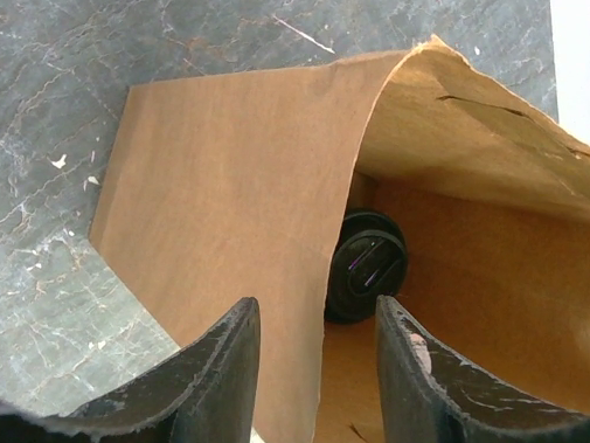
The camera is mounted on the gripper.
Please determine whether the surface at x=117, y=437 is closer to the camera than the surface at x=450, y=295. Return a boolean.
true
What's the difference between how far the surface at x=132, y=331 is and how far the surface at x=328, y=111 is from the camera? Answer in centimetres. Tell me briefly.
Around 24.3 cm, I think.
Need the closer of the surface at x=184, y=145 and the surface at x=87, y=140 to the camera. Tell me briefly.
The surface at x=184, y=145, by the look of it.
